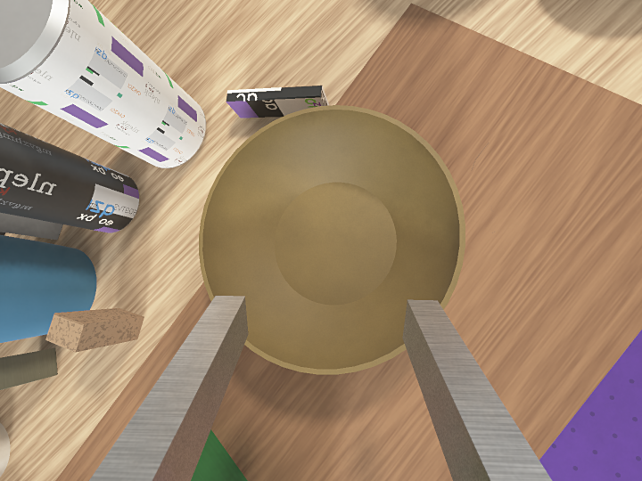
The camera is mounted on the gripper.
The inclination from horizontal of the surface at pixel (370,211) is 0 degrees.
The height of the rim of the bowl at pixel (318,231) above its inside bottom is 4.2 cm.
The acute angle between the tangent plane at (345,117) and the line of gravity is 16 degrees.
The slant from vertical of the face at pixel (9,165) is 0 degrees.
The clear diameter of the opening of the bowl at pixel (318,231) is 15.2 cm.
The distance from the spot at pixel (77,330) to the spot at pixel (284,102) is 21.0 cm.
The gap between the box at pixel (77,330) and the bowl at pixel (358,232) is 8.8 cm.
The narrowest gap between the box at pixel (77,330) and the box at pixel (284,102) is 18.1 cm.
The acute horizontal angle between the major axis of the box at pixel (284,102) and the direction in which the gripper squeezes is 5 degrees.
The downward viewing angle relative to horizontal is 74 degrees.
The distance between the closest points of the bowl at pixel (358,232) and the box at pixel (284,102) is 2.7 cm.
